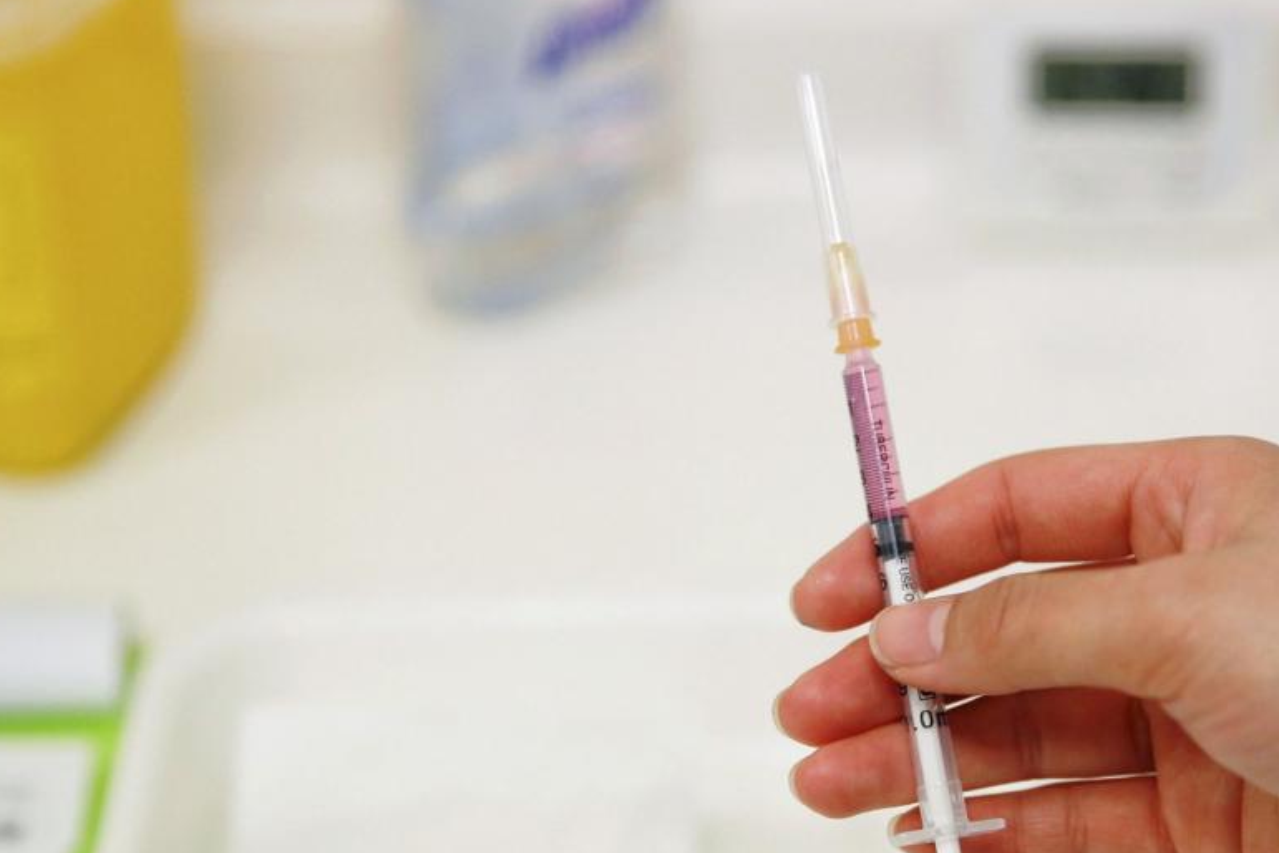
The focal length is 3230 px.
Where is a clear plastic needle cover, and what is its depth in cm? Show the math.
Pixel: (823, 165)
Edges: (807, 73), (836, 243)
Apparent size = √((836 − 807)² + (243 − 73)²) = 172 px
Real size ≈ 2.8 cm
Depth = focal length × real size / apparent size = 3230 × 2.8 / 172 = 52.6 cm
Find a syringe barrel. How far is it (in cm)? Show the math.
Pixel: (901, 593)
Edges: (861, 350), (948, 837)
Apparent size = √((948 − 861)² + (837 − 350)²) = 495 px
Real size ≈ 8.4 cm
Depth = focal length × real size / apparent size = 3230 × 8.4 / 495 = 54.8 cm
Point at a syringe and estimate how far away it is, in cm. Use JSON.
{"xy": [899, 578], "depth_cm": 54.8}
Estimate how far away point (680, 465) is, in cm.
72.1
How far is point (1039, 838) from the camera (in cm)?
56.7
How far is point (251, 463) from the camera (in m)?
0.730
